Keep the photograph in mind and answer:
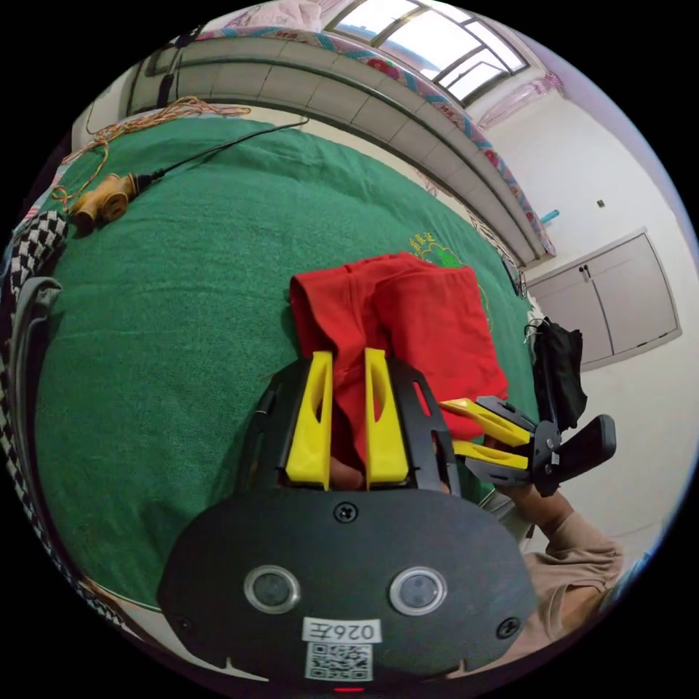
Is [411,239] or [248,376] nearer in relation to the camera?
[248,376]

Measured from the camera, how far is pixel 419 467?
0.06 metres

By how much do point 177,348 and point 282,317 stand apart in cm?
9.7

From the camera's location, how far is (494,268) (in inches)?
22.62

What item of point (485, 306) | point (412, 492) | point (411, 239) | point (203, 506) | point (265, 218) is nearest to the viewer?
point (412, 492)

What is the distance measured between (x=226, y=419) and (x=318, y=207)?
284 mm

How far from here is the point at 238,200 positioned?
18.4 cm

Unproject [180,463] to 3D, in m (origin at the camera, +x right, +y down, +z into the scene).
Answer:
(-0.131, 0.082, 0.111)

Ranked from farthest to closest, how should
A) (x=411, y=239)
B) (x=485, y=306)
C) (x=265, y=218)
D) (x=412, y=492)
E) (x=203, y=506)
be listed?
(x=485, y=306)
(x=411, y=239)
(x=265, y=218)
(x=203, y=506)
(x=412, y=492)

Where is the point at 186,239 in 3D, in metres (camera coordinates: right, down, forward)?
(-0.168, -0.118, 0.146)

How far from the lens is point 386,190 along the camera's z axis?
335mm

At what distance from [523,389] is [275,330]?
0.67 metres

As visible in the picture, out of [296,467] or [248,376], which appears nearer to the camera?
[296,467]

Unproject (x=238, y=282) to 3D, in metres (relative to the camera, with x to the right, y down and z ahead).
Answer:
(-0.106, -0.068, 0.167)

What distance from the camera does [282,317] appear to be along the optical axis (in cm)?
18.2

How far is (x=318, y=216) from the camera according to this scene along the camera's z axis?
23.7 cm

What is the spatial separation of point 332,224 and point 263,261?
0.12m

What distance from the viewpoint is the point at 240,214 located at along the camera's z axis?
0.18 m

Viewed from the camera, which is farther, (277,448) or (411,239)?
(411,239)

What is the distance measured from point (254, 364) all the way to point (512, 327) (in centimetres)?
70.4

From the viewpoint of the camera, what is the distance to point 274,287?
0.18 meters

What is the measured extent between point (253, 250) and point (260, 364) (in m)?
0.12

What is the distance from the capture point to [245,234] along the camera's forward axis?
17.9cm
